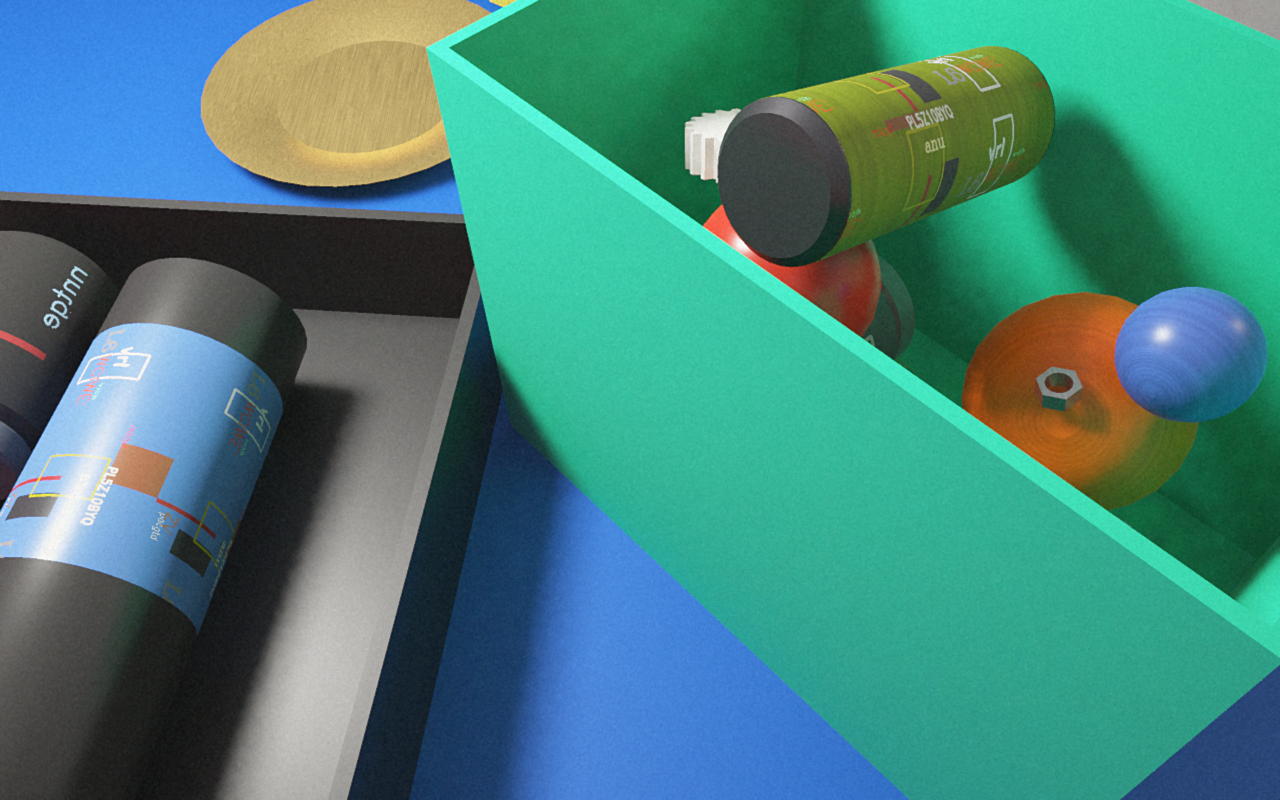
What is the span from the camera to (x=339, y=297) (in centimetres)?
56.1

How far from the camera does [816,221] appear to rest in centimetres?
31.1

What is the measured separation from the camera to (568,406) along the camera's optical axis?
0.444m

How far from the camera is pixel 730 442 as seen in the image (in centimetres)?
34.6

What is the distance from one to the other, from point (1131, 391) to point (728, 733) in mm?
209

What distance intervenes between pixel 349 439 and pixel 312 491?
0.033 meters

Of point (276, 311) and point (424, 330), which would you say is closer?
point (276, 311)

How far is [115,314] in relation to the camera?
46.3 cm

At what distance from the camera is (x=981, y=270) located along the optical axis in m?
0.490

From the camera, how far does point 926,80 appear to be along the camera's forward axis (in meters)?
0.341

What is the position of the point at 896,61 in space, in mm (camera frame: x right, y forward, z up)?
(113, 455, 149)

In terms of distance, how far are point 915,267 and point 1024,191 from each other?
8.7 cm

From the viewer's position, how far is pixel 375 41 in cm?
72.1

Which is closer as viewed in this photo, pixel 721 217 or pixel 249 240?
pixel 721 217

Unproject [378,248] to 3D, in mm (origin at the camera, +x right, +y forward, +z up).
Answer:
(-133, 526, 77)

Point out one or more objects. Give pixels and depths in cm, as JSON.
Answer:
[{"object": "ball", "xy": [1191, 354], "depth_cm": 30.8}, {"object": "nut", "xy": [1058, 380], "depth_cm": 35.0}]

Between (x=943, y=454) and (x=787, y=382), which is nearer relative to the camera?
(x=943, y=454)

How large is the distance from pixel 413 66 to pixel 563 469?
350 millimetres
